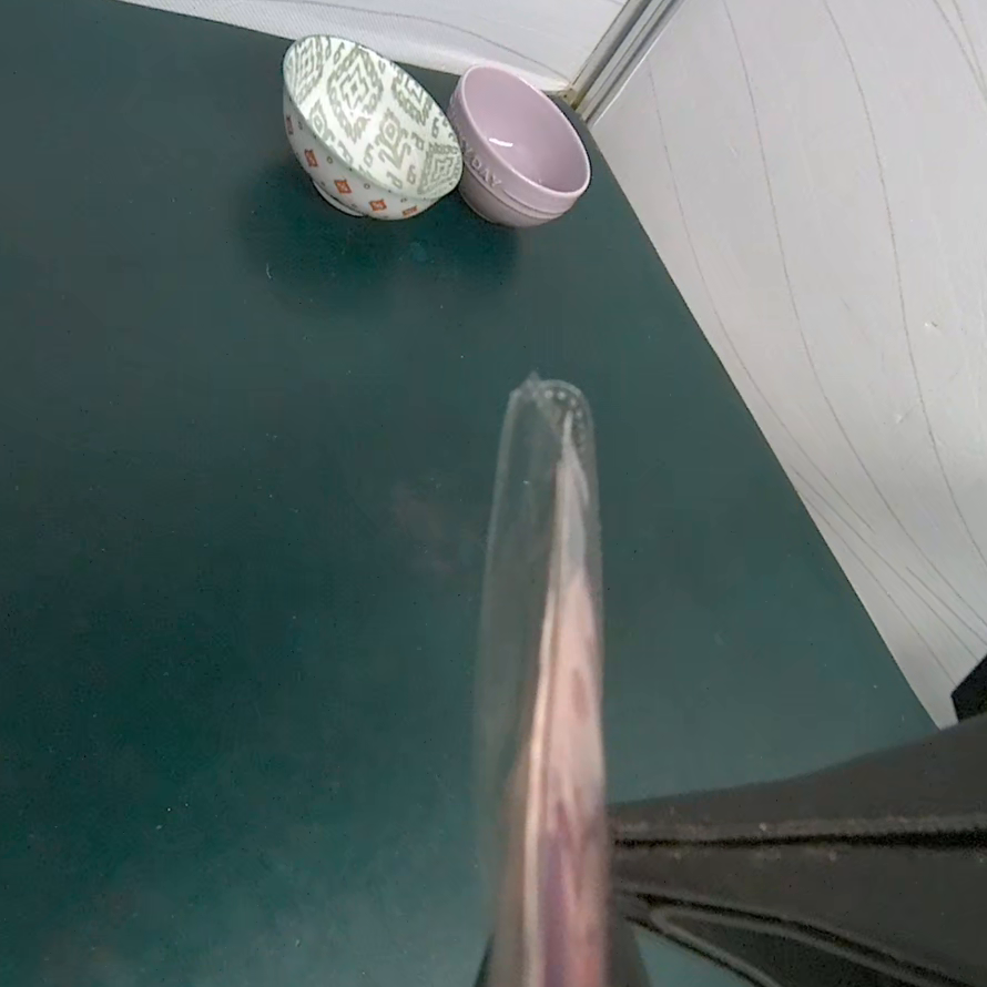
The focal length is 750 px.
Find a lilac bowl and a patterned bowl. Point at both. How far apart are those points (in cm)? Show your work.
Lilac bowl: pixel (541, 180), depth ≈ 57.9 cm
Patterned bowl: pixel (372, 138), depth ≈ 46.9 cm
Gap across the image ≈ 10.8 cm
Depth gap = 57.9 - 46.9 = 11.0 cm
Distance = sqrt(gap across the image^2 + depth gap^2) = sqrt(10.8^2 + 11.0^2) = 15.4 cm
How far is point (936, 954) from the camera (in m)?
0.091
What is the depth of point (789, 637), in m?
0.593
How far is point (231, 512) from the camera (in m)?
0.358
